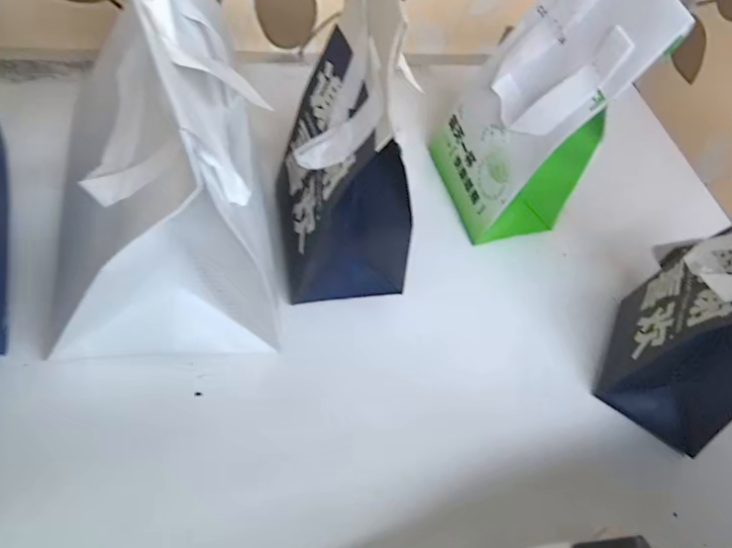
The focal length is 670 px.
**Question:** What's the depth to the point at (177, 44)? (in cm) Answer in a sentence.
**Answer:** The point at (177, 44) sits 36.6 centimeters from the camera.

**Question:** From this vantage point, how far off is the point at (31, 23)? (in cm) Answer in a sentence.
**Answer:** The z-distance from the camera to the point at (31, 23) is 60.7 centimeters.

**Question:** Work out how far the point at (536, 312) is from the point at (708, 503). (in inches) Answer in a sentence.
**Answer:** The vector from the point at (536, 312) to the point at (708, 503) has a length of 8.1 inches.

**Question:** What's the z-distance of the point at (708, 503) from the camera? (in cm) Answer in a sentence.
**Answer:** The point at (708, 503) lies at roughly 56.6 centimeters from the camera.

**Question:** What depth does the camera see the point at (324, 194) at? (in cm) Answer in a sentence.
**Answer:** Relative to the camera, the point at (324, 194) sits at a depth of 48.3 centimeters.

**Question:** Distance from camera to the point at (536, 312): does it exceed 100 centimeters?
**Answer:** Nope

